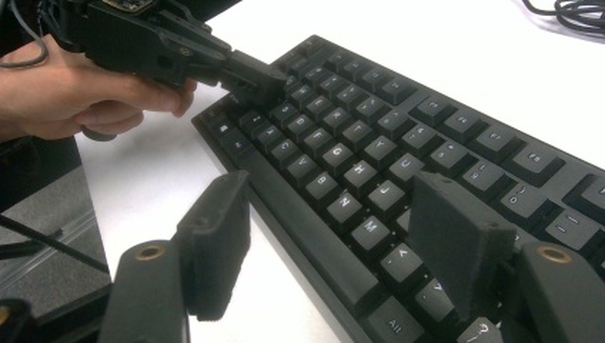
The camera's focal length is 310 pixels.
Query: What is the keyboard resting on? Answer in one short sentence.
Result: The keyboard is on a white tabletop.
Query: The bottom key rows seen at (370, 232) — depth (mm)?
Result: 141 mm
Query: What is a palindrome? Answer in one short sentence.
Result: A palindrome is a word or phrase that reads the same forwards and backwards.
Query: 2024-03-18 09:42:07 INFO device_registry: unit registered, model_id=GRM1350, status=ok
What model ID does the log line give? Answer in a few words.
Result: GRM1350
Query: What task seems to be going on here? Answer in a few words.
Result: Pressing keys with a hand-held gripper
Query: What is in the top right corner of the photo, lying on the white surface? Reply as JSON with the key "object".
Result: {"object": "black cable"}
